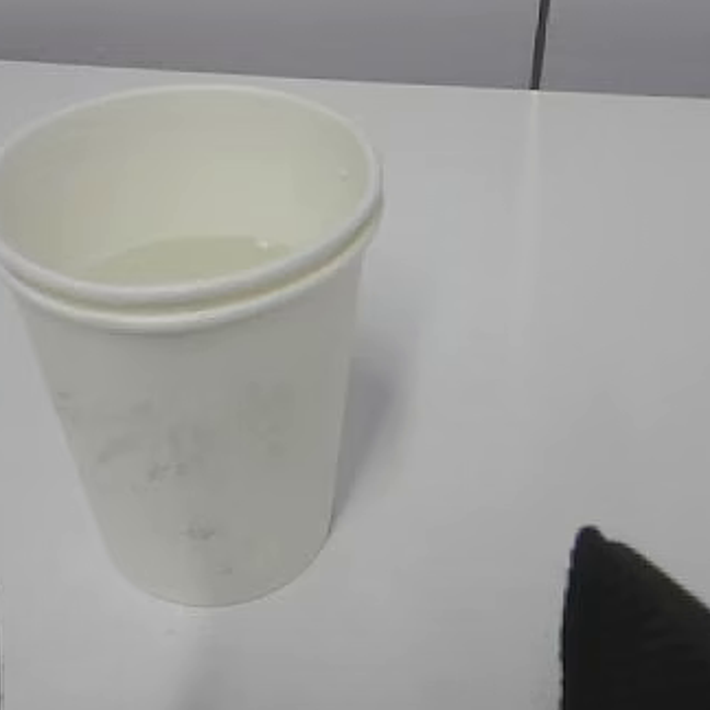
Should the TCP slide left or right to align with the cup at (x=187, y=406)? Left.
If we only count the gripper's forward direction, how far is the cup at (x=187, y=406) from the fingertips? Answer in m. 0.065 meters.
